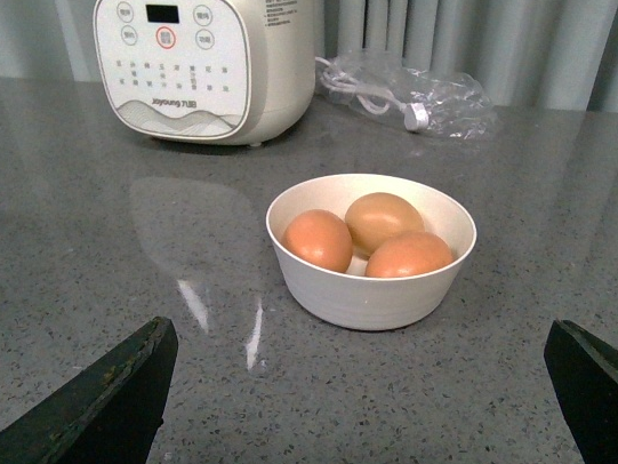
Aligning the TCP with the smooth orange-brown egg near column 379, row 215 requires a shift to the right.
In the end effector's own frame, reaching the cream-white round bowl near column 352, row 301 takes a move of 0.4 inches right, 3.0 inches down and 4.1 inches forward.
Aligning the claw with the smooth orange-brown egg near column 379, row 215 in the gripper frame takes 1.2 inches right and 2.5 inches down.
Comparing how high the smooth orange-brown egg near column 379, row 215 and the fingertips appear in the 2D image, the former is higher.
